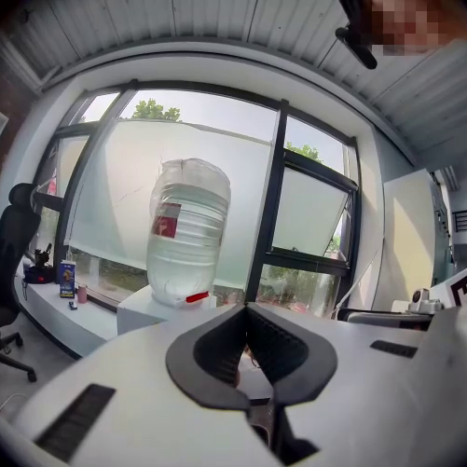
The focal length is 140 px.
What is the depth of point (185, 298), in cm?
39.0
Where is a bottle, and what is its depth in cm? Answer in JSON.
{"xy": [186, 232], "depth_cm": 37.7}
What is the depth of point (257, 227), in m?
0.974
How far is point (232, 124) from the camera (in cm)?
103.8
